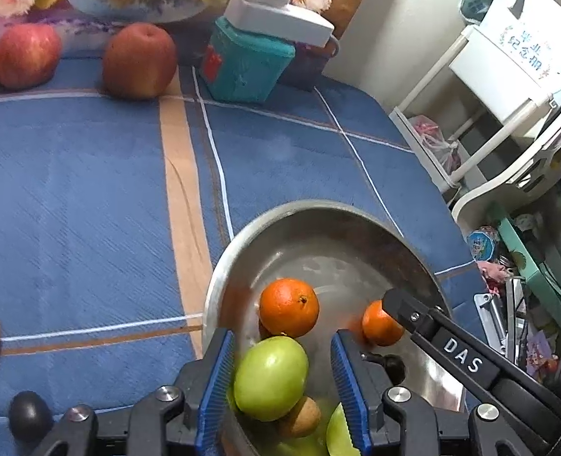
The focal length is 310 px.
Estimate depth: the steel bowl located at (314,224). Relative to the camera, the steel bowl located at (314,224) sits at a depth of 23.7 centimeters.
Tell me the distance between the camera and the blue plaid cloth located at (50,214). The blue plaid cloth located at (50,214) is at a depth of 15.9 centimeters.
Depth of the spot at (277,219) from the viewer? The depth of the spot at (277,219) is 20.8 centimeters.
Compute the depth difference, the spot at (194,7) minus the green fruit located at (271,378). The depth gap between the green fruit located at (271,378) and the farther spot at (194,7) is 13.1 centimeters.
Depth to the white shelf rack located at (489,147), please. From the viewpoint of this photo, the white shelf rack located at (489,147) is 43.0 centimeters away.
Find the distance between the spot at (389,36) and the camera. The photo places the spot at (389,36) at a depth of 45.6 centimeters.
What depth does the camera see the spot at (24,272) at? The spot at (24,272) has a depth from the camera of 13.3 centimeters.
